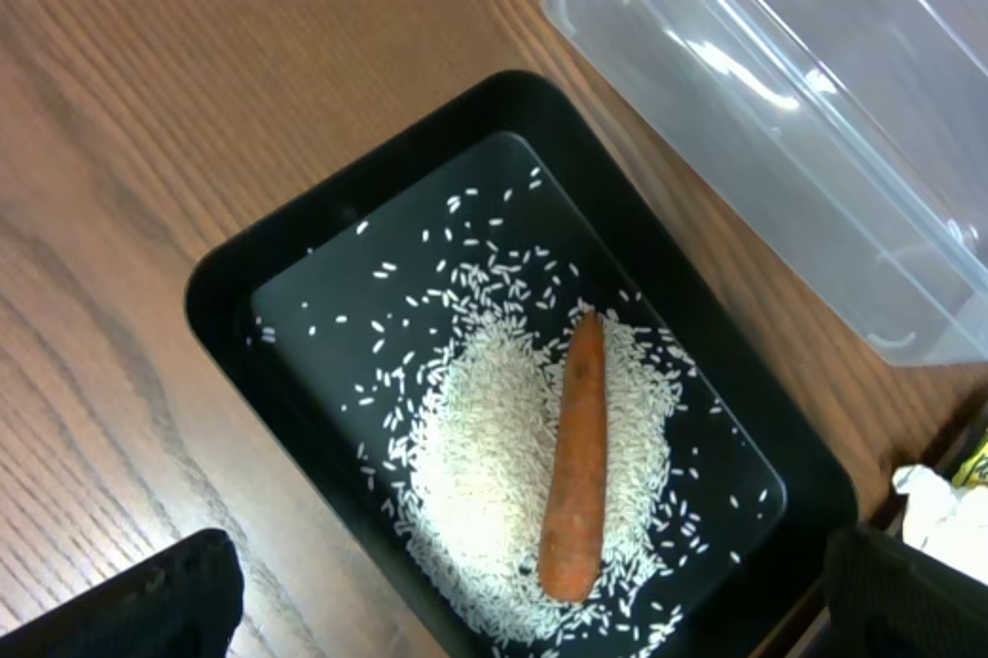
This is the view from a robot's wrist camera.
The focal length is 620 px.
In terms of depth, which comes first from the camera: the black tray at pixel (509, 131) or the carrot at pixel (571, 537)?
The carrot
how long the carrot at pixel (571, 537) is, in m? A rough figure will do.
~0.13 m
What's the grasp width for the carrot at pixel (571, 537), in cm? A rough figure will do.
~2 cm
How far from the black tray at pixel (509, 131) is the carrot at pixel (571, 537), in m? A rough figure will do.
~0.20 m
